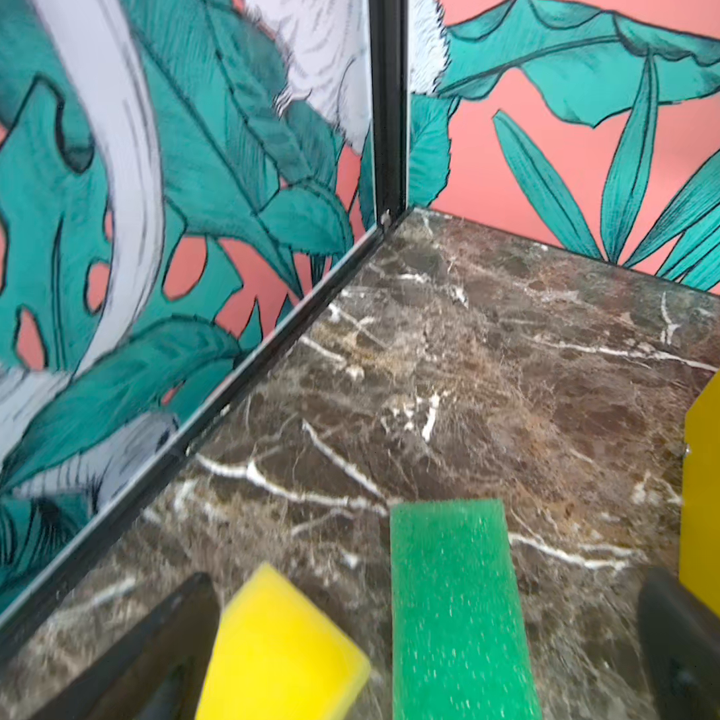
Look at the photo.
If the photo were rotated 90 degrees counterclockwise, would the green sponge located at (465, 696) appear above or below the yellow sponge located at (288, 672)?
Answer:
above
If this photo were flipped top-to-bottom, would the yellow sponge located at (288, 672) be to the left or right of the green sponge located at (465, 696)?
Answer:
left
